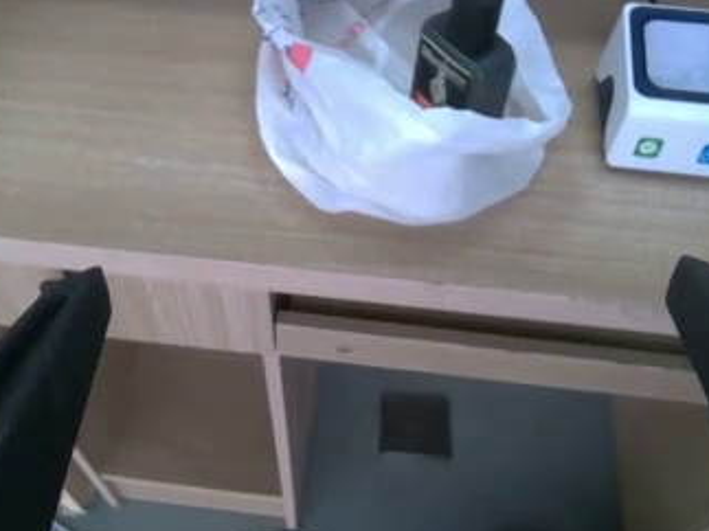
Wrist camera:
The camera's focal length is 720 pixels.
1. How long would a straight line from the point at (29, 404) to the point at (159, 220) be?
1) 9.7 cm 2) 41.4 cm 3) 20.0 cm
2)
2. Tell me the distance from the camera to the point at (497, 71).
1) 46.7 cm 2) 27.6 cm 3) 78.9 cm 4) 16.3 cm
1)
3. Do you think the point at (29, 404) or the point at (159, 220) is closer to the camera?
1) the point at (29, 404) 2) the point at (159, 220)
1)
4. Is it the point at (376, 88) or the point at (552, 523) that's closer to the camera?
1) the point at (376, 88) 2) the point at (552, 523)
1)
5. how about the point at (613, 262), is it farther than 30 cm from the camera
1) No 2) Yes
2)
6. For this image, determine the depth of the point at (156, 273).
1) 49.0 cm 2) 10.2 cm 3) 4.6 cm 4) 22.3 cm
1)
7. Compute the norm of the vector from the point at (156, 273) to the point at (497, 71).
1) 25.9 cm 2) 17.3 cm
1)
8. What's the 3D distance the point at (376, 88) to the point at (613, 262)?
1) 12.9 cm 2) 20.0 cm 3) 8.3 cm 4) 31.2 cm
2)
